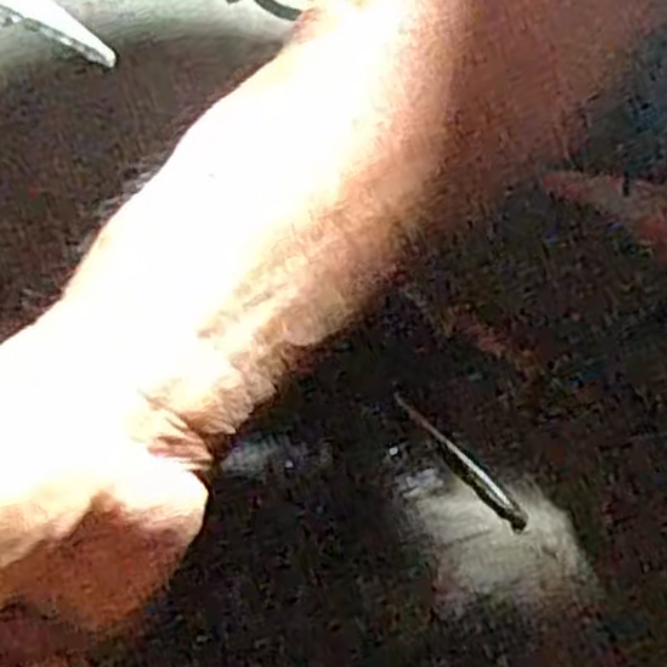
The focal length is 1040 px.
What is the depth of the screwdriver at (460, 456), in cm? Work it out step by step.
Edge pixels: (393, 395), (526, 528)
Physical span across the line of sight ≈ 10.5 cm
Span in the image = sqrt((526 - 393)^2 + (528 - 395)^2) = 188 px
Depth = focal length * physical span / span in the image = 1040 * 10.5 / 188 = 58.1 cm
